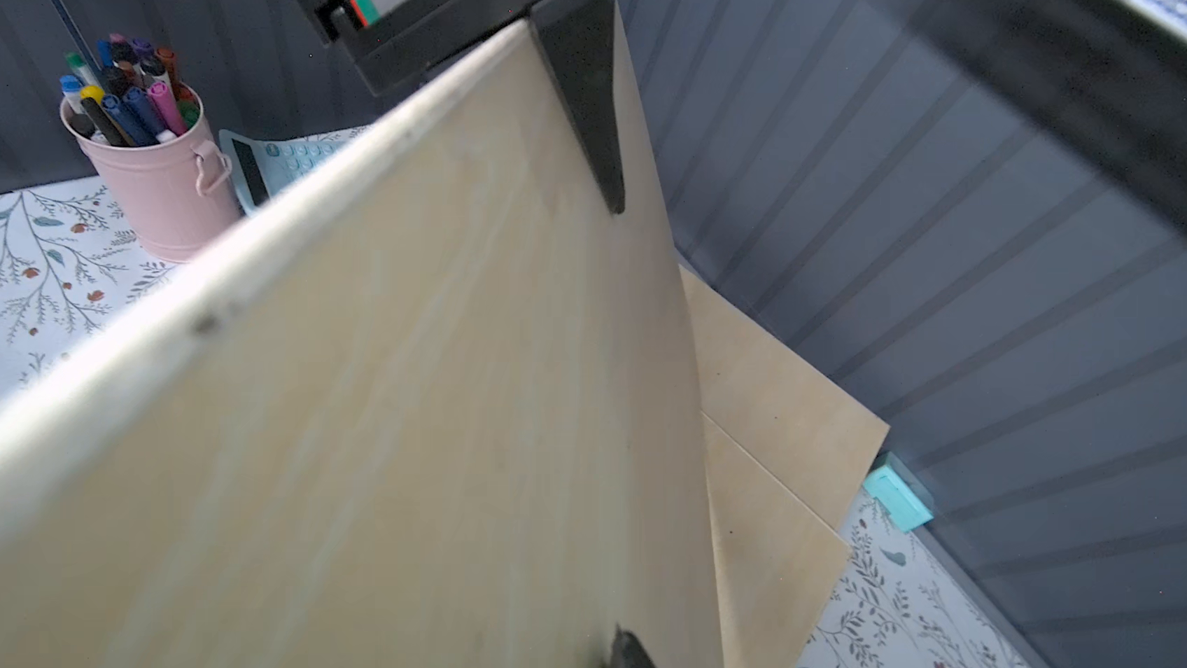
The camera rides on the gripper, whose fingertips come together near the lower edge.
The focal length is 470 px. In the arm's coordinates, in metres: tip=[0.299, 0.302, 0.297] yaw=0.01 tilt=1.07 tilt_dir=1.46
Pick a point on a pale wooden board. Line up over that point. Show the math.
Pale wooden board: pixel (789, 416)
Going straight down, the gripper lands at: (536, 662)
Error right in the image ≈ 0.302 m
Error up in the image ≈ 0.228 m
Image right, in the arm's axes = (cos(yaw), sin(yaw)) = (cos(0.01), sin(0.01)) = (1.000, 0.010)
Image up, in the arm's axes = (-sin(yaw), cos(yaw)) = (-0.010, 1.000)
Move = error right · image right + error up · image up = 0.302 · (1.000, 0.010) + 0.228 · (-0.010, 1.000) = (0.300, 0.231) m
Goal = tip + move = (0.299, 0.302) + (0.300, 0.231) = (0.599, 0.533) m
Length of the move = √(0.300² + 0.231²) = 0.379 m
Lined up already (within 0.02 m)? 0.379 ≥ 0.02, so no
